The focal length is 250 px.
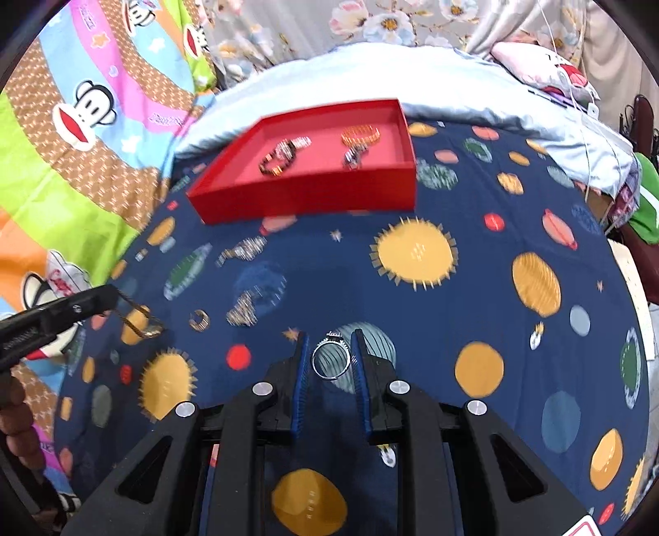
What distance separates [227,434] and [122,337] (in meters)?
0.255

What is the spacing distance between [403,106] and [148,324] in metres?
0.483

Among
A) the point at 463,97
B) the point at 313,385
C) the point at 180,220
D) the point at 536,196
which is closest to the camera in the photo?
the point at 313,385

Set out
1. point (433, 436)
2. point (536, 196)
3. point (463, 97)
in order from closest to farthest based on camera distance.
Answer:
1. point (433, 436)
2. point (536, 196)
3. point (463, 97)

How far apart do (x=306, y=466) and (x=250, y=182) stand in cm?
23.4

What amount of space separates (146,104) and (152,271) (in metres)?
0.615

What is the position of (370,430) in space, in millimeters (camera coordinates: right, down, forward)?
(12, 46, 67)

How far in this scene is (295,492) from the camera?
0.111 m

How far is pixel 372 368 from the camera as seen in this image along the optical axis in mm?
93

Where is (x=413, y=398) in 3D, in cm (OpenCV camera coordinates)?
(2.6, 3.8, 7.2)

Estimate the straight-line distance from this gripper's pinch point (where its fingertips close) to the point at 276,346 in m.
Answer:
0.062

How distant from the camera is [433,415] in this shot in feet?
0.208

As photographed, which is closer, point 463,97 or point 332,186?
point 332,186

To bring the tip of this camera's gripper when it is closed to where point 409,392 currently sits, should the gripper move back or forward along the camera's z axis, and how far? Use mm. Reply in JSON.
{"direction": "back", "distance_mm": 54}

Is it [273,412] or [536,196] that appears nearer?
[273,412]

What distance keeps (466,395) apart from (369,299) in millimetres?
95

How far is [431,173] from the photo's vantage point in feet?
0.841

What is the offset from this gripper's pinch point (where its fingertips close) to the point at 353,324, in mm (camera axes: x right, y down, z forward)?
(14, -5, 44)

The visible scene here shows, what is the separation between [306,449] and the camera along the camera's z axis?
0.422ft

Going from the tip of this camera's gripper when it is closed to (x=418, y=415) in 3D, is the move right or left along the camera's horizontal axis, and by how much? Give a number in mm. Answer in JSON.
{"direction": "right", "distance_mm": 25}

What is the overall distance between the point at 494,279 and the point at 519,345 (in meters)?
0.056

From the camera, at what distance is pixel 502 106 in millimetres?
315

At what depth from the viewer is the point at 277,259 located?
0.732ft

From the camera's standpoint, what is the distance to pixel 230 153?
1.022 feet

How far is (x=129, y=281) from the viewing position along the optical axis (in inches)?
10.27

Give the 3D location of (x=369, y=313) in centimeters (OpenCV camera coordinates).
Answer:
(2.7, 2.5, 17.5)

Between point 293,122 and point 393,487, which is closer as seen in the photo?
point 393,487
